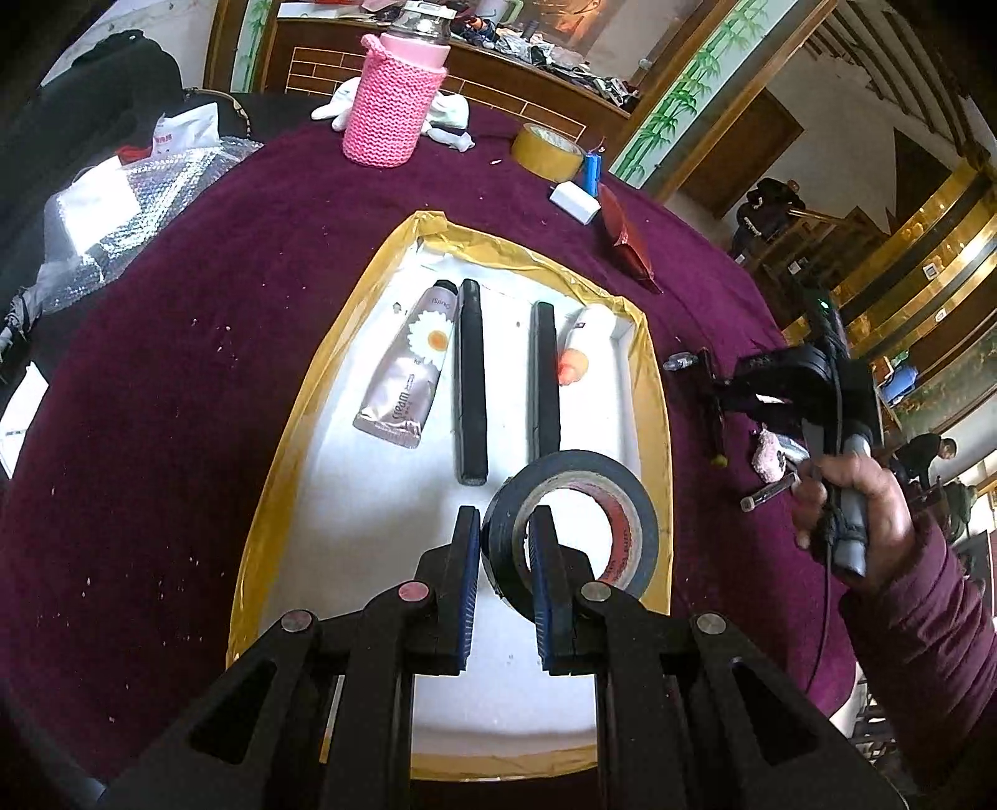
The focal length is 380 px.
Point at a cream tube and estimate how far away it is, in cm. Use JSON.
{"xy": [396, 406], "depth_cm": 19.7}
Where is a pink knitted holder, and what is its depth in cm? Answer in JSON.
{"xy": [382, 133], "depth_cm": 27.2}
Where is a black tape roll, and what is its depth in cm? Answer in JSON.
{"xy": [604, 479], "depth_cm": 12.7}
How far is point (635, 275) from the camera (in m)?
0.388
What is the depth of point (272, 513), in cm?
12.1
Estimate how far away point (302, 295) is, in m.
0.211
